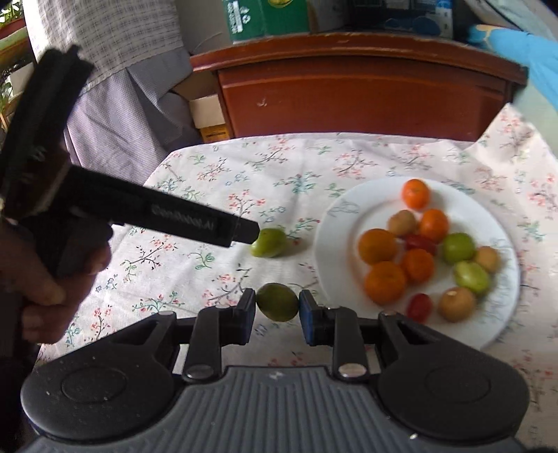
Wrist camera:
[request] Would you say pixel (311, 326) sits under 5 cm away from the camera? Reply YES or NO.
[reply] NO.
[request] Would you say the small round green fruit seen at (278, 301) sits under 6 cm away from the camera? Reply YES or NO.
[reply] NO.
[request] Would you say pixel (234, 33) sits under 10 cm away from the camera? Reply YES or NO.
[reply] NO.
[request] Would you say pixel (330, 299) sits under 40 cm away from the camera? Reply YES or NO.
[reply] YES.
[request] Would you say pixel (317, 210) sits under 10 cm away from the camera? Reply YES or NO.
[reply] NO.
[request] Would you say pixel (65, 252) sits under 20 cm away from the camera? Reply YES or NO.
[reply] YES.
